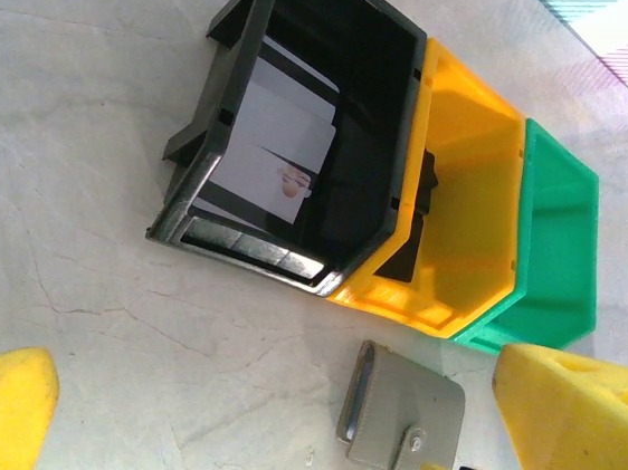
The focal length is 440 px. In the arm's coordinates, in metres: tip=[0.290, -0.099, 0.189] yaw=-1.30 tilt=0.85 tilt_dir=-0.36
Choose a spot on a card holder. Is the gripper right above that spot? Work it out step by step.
Card holder: at (406, 420)
Spot straight below the gripper: (94, 322)
Gap right in the image ≈ 0.212 m
Gap up in the image ≈ -0.075 m
Image right, in the arm's axes = (cos(yaw), sin(yaw)) = (cos(-1.30), sin(-1.30)) = (0.267, -0.964)
Image up, in the arm's axes = (-sin(yaw), cos(yaw)) = (0.964, 0.267)
Move = gap right × image right + gap up × image up = 0.212 × (0.267, -0.964) + (-0.075) × (0.964, 0.267) = (-0.016, -0.224) m
Target = tip + move = (0.290, -0.099) + (-0.016, -0.224) = (0.274, -0.323) m
Length of the move = √((-0.016)² + (-0.224)²) = 0.225 m
Lined up (within 0.02 m)? 0.225 ≥ 0.02, so no
